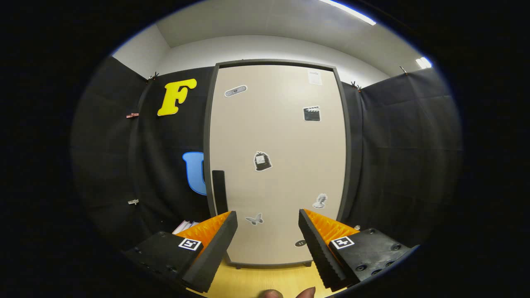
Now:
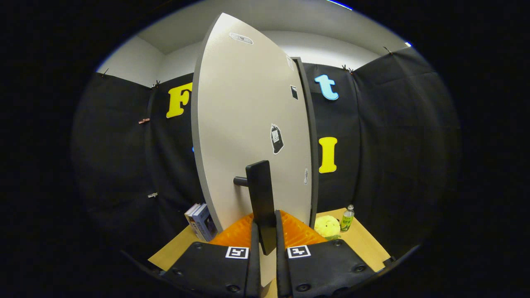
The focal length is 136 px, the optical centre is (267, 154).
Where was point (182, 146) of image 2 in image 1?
[171, 148]
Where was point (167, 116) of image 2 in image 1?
[158, 113]
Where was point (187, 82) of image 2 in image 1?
[187, 78]
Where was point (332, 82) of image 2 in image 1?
hidden
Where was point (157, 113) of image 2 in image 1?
[148, 108]
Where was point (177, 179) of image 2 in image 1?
[162, 184]
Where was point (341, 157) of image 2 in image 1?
hidden
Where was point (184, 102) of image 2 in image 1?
[181, 100]
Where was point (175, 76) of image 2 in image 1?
[176, 70]
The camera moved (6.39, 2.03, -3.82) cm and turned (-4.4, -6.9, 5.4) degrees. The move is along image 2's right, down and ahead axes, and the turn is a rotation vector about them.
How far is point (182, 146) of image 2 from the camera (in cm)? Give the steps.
In image 1: (171, 148)
Lens distortion: too large to triangulate
Depth: about 83.7 cm
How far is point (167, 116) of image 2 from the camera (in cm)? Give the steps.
In image 1: (158, 113)
Lens distortion: too large to triangulate
Depth: about 79.5 cm
